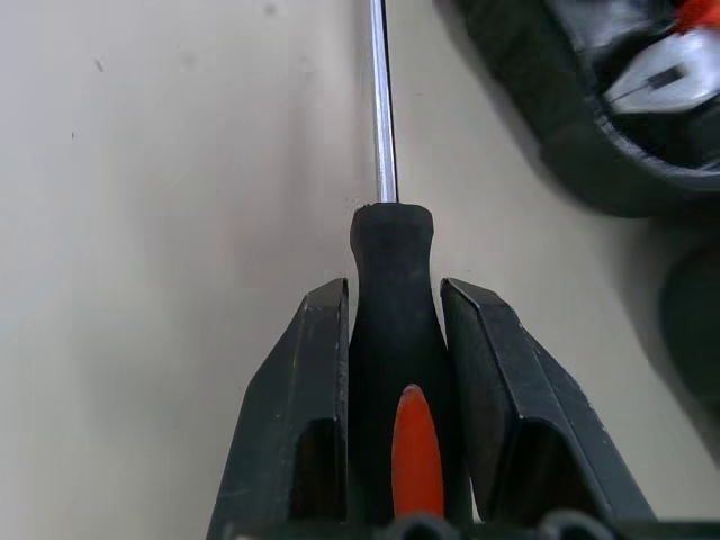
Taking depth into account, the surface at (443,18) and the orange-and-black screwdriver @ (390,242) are 83 millimetres apart.
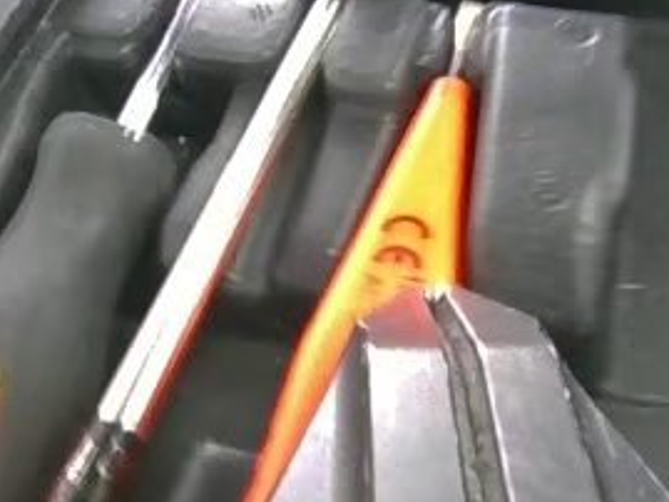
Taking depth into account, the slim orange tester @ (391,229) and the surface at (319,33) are 35 millimetres apart.
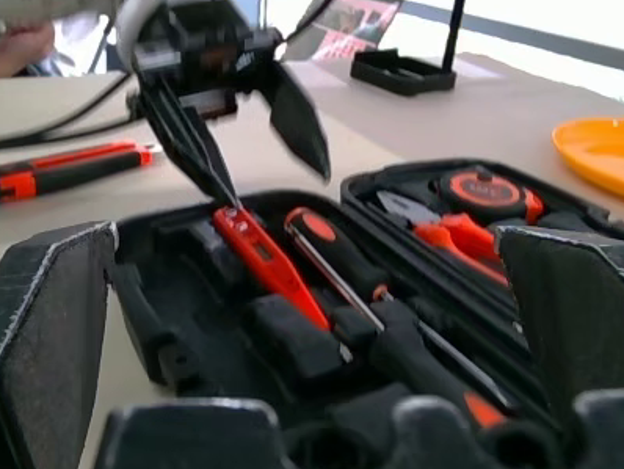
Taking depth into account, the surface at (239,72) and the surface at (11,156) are 227 millimetres apart.
